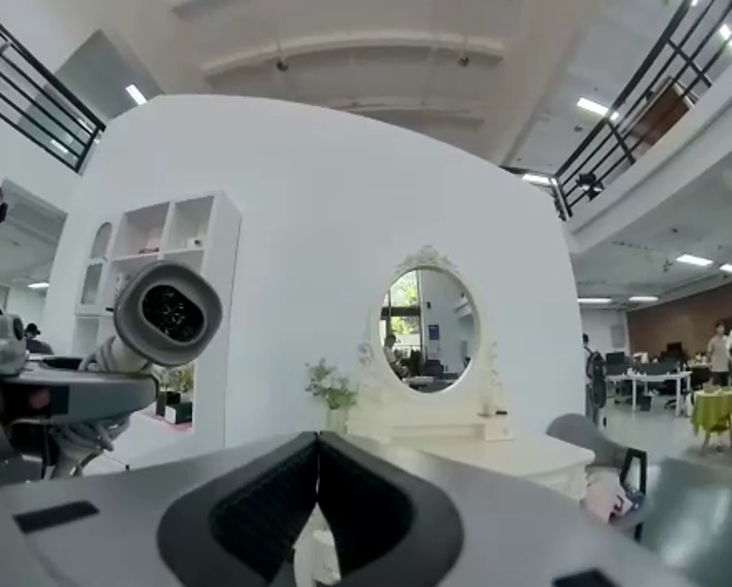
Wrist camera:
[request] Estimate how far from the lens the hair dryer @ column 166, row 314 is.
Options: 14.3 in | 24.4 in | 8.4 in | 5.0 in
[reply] 5.0 in
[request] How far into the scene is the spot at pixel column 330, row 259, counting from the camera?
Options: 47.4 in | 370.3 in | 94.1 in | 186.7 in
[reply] 47.4 in
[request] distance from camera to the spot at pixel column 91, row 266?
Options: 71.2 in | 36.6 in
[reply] 36.6 in
